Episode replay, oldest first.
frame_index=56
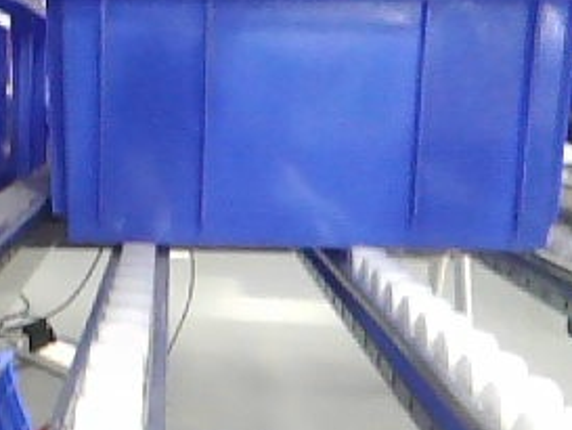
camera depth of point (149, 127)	66.3 cm
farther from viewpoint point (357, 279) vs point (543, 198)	point (543, 198)
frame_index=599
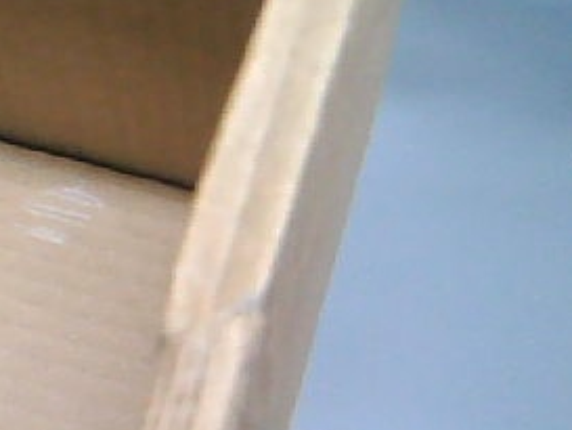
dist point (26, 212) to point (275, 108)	22.7 cm
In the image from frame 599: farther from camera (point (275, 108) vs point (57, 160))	point (57, 160)
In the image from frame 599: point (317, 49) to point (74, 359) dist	20.8 cm
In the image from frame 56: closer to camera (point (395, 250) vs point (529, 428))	point (529, 428)
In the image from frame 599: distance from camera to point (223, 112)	28.9 cm
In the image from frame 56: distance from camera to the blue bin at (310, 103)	67.2 cm
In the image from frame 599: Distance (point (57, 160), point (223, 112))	7.4 cm
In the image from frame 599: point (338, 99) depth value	13.1 cm
